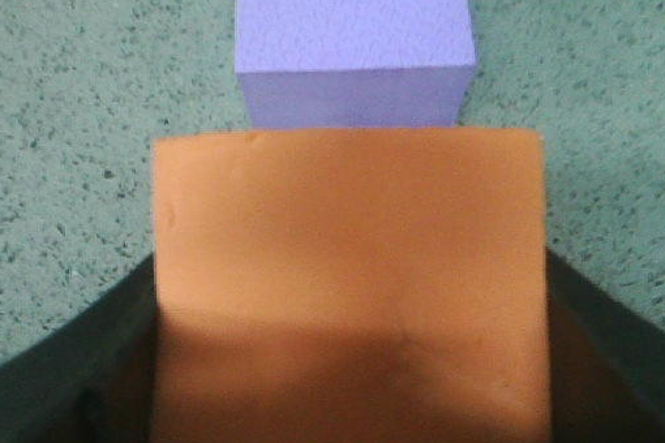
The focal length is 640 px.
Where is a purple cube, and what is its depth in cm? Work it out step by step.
Location: (355, 34)
Endpoints: (236, 6), (467, 2)
Size in the image = √((467 - 236)² + (6 - 2)²) = 231 px
True size ≈ 5.9 cm
Depth = focal length · true size / size in the image = 640 · 5.9 / 231 = 16.3 cm
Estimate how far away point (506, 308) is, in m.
0.09
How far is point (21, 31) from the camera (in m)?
0.23
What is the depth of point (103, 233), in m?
0.20
